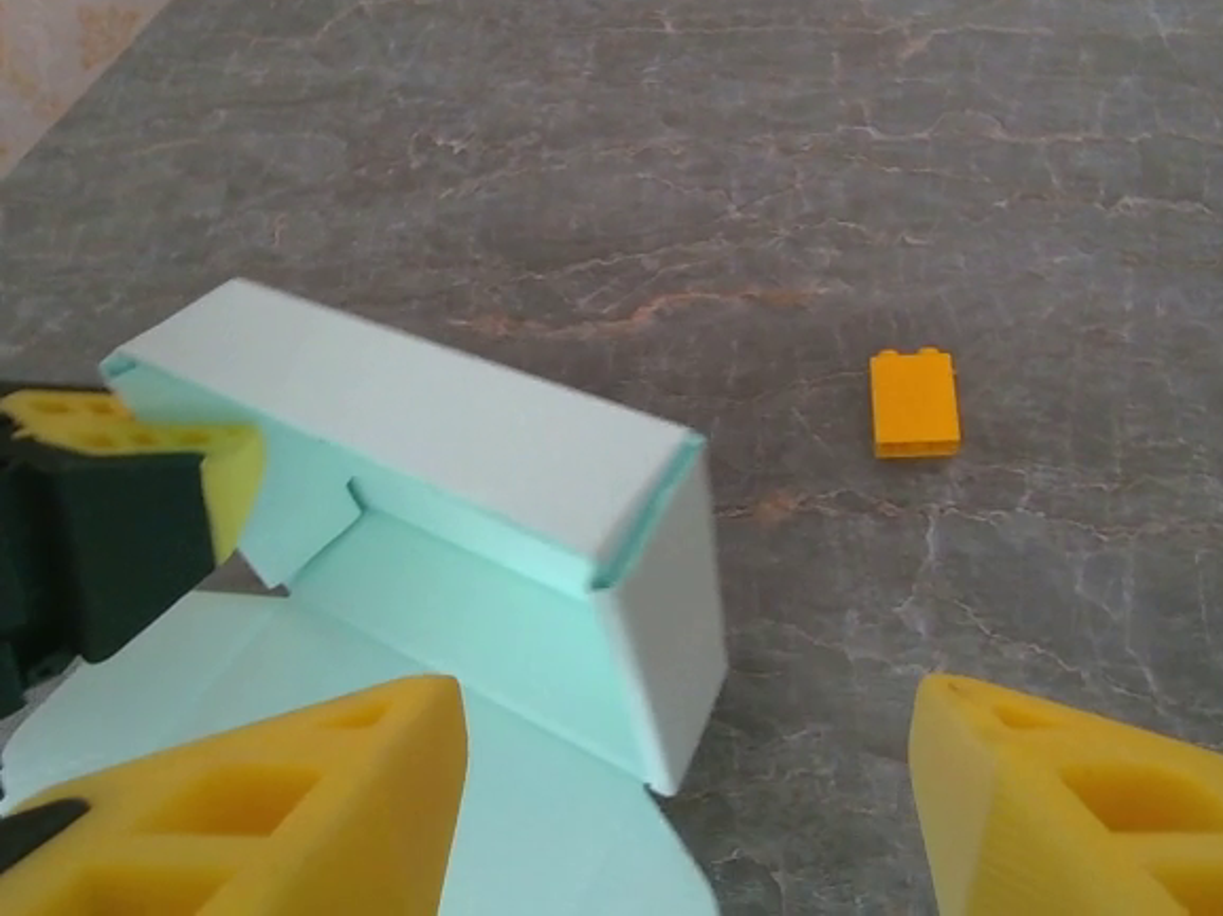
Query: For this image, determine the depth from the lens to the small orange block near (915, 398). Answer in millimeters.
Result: Around 325 millimeters.
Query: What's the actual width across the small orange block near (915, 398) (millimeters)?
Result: Around 32 millimeters.
